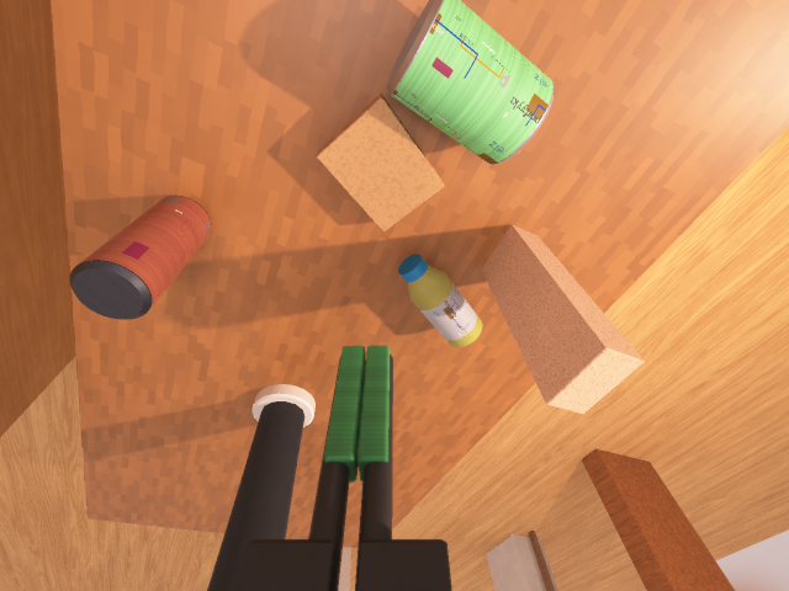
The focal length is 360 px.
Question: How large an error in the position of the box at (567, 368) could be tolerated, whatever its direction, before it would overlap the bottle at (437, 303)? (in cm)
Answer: 3.2 centimetres.

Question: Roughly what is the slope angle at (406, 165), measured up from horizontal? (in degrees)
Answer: 0 degrees.

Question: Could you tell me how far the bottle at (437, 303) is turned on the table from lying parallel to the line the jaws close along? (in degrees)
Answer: 55 degrees.

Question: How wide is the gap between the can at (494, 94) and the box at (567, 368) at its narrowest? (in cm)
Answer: 8.9 centimetres.

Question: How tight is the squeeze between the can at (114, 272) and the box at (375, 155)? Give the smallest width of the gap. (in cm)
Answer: 13.2 centimetres.

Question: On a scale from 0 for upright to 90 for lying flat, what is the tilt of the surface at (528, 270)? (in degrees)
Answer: 0 degrees.

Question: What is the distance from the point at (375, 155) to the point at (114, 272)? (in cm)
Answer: 21.8 centimetres.

